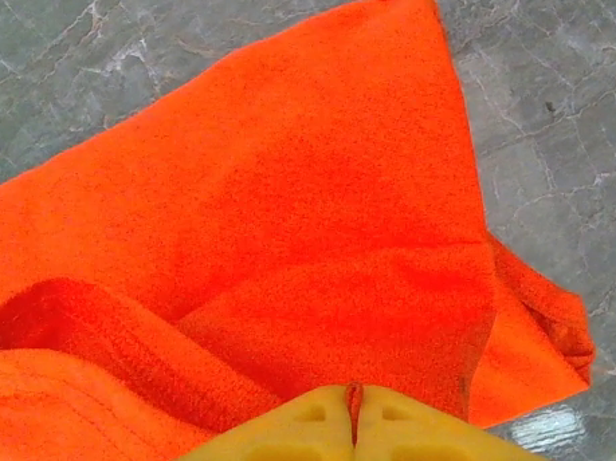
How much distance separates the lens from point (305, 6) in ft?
0.816

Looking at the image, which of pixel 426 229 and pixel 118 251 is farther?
pixel 118 251

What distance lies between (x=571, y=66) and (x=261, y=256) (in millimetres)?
162

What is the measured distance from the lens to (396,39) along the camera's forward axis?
0.222 m

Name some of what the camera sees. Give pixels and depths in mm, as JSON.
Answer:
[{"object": "cloth", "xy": [326, 221], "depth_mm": 210}]

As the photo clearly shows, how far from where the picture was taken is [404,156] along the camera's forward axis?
0.209 metres

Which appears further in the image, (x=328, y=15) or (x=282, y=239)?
(x=328, y=15)

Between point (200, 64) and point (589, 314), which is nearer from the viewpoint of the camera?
point (589, 314)

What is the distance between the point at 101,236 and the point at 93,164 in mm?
35

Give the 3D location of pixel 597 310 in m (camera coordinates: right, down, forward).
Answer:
(0.130, 0.036, 0.225)

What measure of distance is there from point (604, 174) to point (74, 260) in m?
0.235

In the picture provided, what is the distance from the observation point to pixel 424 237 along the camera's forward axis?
0.202 meters

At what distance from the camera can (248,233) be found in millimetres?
217

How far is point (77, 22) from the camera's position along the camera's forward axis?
271 millimetres

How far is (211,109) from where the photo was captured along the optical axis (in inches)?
9.36

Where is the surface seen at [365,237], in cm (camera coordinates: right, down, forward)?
(2.3, 0.3, 20.6)

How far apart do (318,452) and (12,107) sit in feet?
0.895

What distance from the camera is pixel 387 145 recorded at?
0.210 metres
